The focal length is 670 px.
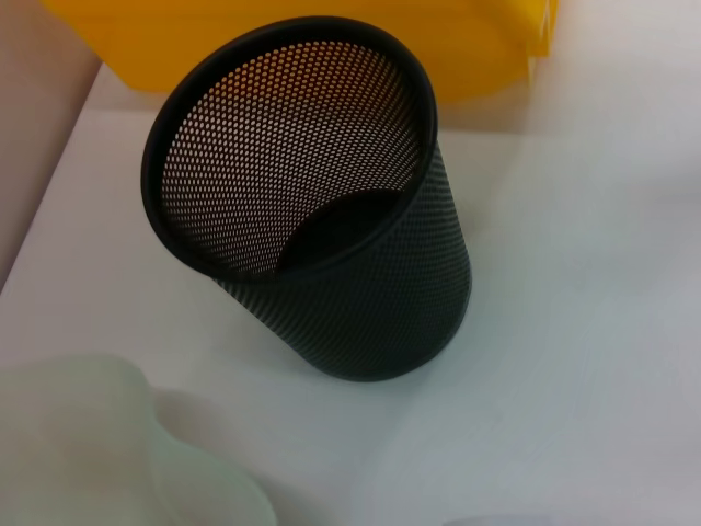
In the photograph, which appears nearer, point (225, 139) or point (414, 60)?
point (414, 60)

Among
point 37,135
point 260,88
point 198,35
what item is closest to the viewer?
point 260,88

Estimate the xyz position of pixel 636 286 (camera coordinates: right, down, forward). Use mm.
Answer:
(104, 7, 238)

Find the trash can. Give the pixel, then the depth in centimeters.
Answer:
(330,45), 20.2 centimeters

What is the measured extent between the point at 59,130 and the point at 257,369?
0.591 ft

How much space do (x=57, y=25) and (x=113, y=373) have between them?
0.669 feet

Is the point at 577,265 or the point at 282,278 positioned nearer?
the point at 282,278

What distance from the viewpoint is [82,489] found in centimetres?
25.4

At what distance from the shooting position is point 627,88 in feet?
0.892

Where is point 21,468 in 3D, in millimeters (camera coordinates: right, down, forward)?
(-120, 76, 252)

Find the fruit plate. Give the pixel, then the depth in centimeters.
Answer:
[111,454], 24.3 centimeters

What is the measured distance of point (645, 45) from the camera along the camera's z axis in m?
0.277

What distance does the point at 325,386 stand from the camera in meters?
0.256

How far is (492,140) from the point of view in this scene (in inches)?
11.02

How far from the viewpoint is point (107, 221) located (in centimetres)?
32.2

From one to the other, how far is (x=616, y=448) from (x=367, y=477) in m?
0.083

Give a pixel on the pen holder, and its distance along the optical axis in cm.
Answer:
[319, 209], 27.8 cm

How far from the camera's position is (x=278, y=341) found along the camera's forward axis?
26.9 centimetres

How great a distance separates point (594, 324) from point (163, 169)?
15.5 centimetres

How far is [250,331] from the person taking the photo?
0.275 m
